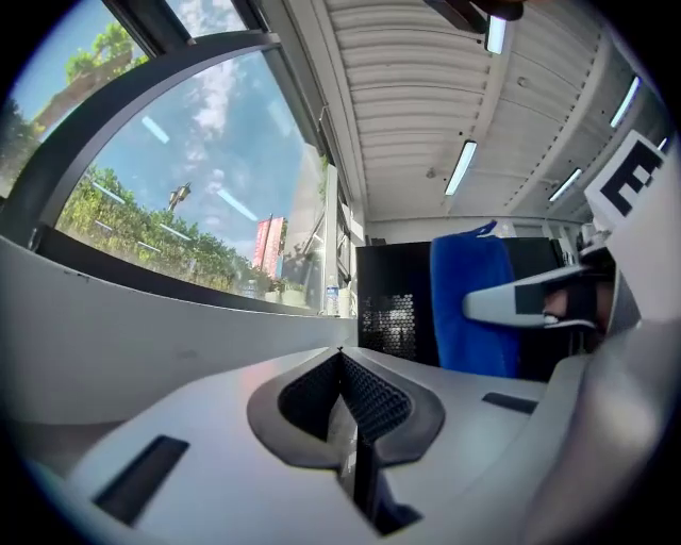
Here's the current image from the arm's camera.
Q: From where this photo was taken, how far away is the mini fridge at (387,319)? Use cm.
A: About 18.5 cm.
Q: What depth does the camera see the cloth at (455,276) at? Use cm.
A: About 12.7 cm.
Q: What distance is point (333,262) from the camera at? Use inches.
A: About 68.1 in.
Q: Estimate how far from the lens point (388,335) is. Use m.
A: About 0.180 m.
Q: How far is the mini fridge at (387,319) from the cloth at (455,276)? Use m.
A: About 0.092 m.
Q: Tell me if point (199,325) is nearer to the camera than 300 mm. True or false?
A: True.
